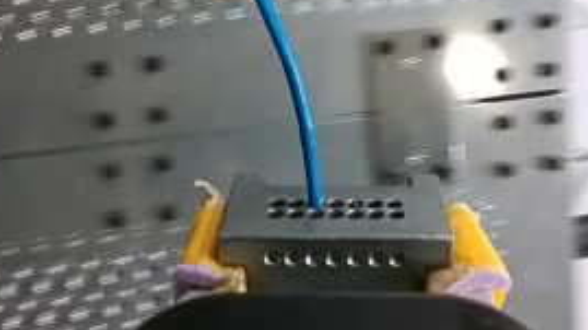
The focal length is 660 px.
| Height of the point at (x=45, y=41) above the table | 0.0 inches |
